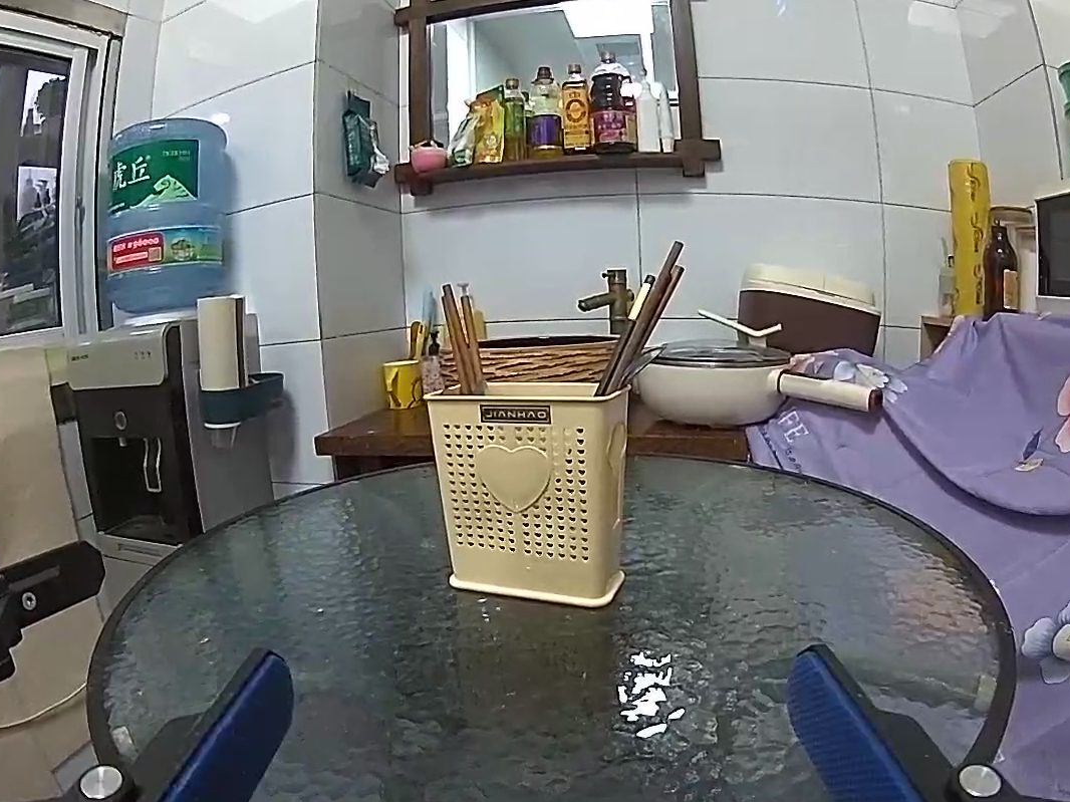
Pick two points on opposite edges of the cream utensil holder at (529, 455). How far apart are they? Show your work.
Real size ≈ 13.7 cm
Opposite edges: (439, 489), (621, 496)
Apparent size = √((621 - 439)² + (496 - 489)²) = 182 px
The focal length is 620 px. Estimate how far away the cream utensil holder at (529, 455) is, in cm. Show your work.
Distance from the camera = focal length · real size / apparent size = 620 · 13.7 / 182 = 46.7 cm
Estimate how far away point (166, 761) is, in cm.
7.5
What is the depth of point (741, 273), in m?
1.330
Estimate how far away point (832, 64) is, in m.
1.127
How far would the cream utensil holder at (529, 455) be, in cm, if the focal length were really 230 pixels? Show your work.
Distance from the camera = focal length · real size / apparent size = 230 · 13.7 / 182 = 17.3 cm
